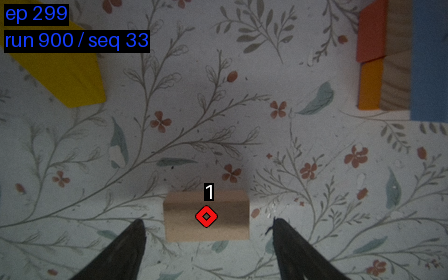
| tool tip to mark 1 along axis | 12 millimeters. |
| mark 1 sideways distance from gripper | 2 millimeters to the left. |
